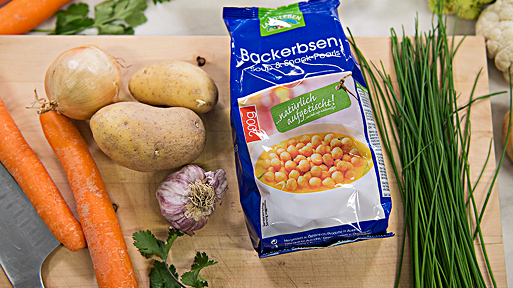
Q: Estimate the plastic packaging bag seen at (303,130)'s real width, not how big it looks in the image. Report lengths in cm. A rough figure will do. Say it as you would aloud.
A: Ten centimetres
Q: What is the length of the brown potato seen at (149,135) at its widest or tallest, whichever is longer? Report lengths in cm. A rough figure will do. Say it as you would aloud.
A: Eight centimetres
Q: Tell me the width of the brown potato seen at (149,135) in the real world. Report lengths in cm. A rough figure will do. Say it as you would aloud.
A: Five centimetres
